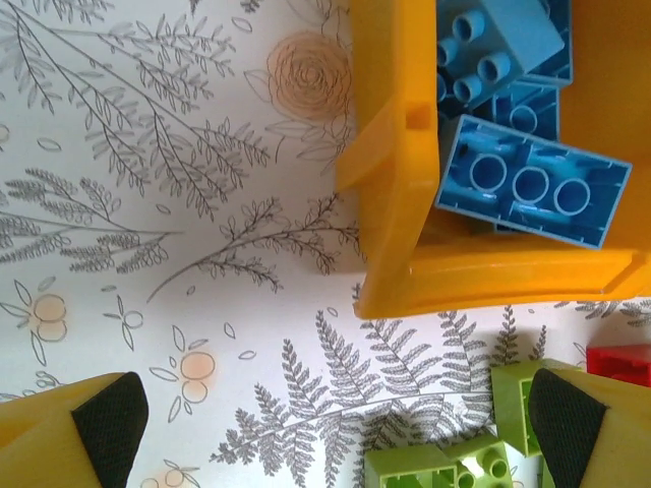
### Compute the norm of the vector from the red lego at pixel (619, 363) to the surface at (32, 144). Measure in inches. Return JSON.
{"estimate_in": 10.3}

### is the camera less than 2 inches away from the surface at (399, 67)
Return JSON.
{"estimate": false}

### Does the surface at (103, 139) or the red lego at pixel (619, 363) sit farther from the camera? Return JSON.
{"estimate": "red lego at pixel (619, 363)"}

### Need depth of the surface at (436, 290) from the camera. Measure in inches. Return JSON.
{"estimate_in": 5.5}

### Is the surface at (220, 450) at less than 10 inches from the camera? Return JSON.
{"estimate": true}

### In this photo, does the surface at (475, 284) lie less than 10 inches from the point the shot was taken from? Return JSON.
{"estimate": true}

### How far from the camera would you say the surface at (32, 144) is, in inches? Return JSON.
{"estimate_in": 5.8}

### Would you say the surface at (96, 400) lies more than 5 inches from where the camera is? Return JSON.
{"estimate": false}

